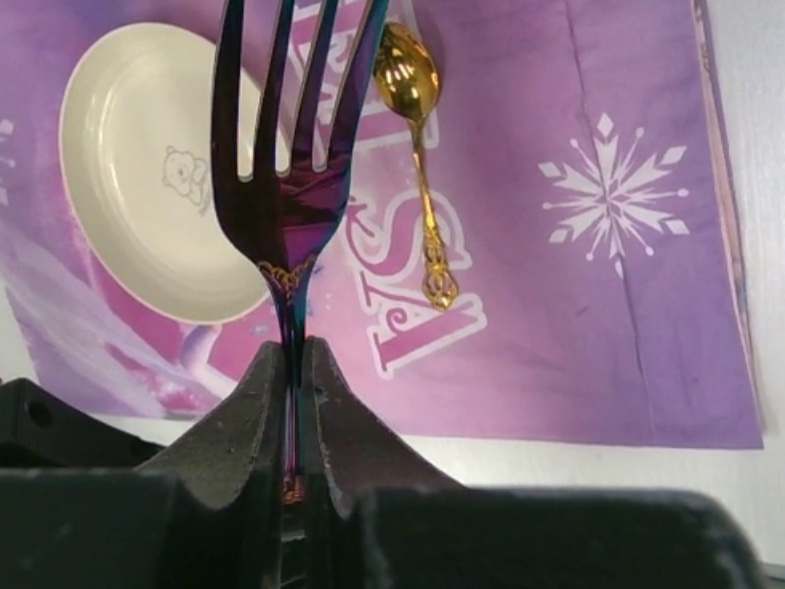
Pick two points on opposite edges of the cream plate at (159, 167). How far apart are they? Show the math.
True size: about 19.8 cm
Opposite edges: (120, 29), (184, 323)
Size in the image = sqrt((184 - 120)^2 + (323 - 29)^2) = 301 px
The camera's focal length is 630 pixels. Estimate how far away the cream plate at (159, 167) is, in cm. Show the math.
Depth = focal length * true size / size in the image = 630 * 19.8 / 301 = 41.4 cm
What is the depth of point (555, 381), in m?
0.350
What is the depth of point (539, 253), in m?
0.329
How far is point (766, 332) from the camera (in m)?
0.292
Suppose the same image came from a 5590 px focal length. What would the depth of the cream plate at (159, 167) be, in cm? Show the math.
Depth = focal length * true size / size in the image = 5590 * 19.8 / 301 = 367.7 cm
